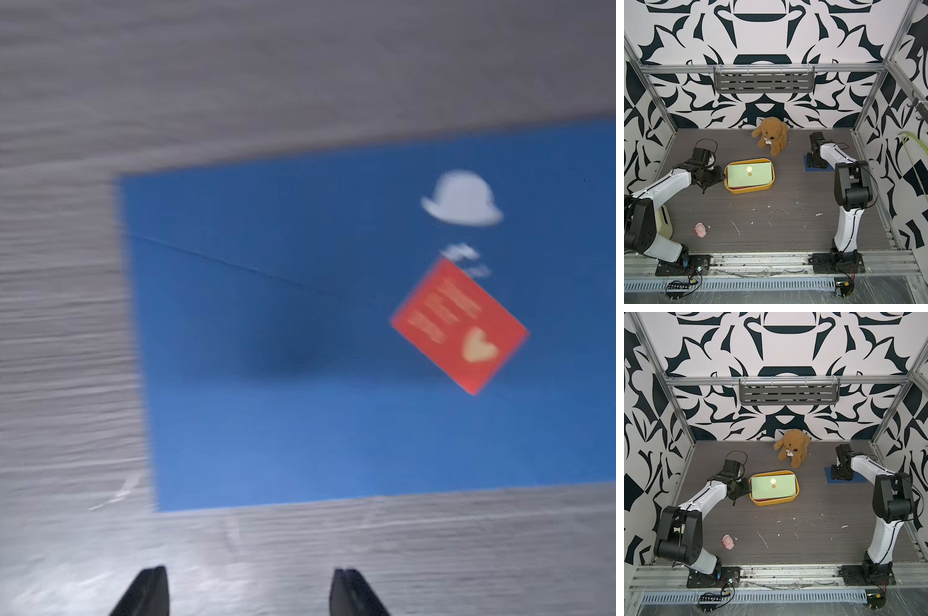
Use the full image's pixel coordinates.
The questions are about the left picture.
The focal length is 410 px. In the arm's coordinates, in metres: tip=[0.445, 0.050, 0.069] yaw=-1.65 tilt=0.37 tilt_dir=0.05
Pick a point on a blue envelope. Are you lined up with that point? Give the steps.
Blue envelope: at (263, 428)
Going straight down, the gripper lands at: (271, 490)
Error right in the image ≈ -0.003 m
Error up in the image ≈ 0.022 m
Image right, in the arm's axes = (cos(yaw), sin(yaw)) = (cos(-1.65), sin(-1.65)) = (-0.079, -0.997)
Image up, in the arm's axes = (-sin(yaw), cos(yaw)) = (0.997, -0.079)
Move = error right × image right + error up × image up = -0.003 × (-0.079, -0.997) + 0.022 × (0.997, -0.079) = (0.022, 0.001) m
Goal = tip + move = (0.445, 0.050) + (0.022, 0.001) = (0.467, 0.051) m
Length of the move = √(0.022² + 0.001²) = 0.022 m
Lined up (within 0.02 m)? 0.022 ≥ 0.02, so no
